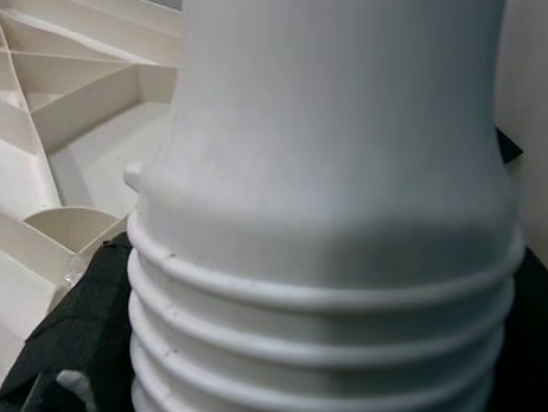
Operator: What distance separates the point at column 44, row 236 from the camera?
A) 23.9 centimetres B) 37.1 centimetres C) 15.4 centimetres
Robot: A
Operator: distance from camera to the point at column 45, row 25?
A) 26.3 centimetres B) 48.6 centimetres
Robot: B
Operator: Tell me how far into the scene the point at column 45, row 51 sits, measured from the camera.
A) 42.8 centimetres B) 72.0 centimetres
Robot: A
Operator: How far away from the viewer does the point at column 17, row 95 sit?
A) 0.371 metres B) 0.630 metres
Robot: A
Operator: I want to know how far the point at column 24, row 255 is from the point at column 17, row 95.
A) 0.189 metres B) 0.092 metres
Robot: A
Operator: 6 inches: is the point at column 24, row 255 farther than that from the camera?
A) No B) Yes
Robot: B
